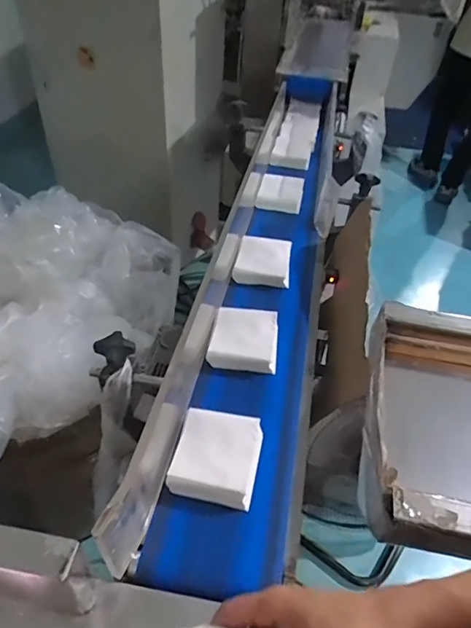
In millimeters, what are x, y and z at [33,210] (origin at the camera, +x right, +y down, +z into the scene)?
(-441, -226, 1018)

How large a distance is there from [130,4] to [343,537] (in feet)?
5.41

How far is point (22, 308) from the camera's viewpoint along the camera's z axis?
2.980 ft

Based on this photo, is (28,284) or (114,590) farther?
(28,284)

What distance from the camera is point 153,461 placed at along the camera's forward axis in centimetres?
49.0

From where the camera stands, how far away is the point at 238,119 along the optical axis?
3.675ft

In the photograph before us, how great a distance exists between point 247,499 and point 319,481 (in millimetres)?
1035

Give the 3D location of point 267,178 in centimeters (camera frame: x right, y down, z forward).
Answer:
(7.0, -29.5, 101.1)

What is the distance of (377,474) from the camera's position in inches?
18.93

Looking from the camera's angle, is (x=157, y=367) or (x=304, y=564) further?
(x=304, y=564)

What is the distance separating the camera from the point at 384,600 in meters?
0.34

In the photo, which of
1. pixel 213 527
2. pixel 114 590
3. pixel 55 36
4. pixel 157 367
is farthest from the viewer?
pixel 55 36

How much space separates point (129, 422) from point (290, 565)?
263 mm

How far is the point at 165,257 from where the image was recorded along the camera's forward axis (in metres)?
1.09

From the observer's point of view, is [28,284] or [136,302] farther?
[136,302]

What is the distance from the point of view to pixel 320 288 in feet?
2.61

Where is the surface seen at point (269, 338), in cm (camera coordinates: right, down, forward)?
(4.8, 3.5, 66.4)

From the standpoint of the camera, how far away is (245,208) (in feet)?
3.21

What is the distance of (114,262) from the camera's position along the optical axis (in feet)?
3.44

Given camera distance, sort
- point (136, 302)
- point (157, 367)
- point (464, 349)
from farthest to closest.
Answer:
point (136, 302) > point (157, 367) > point (464, 349)

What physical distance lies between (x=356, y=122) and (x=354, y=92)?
1589 millimetres

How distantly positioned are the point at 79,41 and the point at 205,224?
790 mm

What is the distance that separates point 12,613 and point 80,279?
25.18 inches
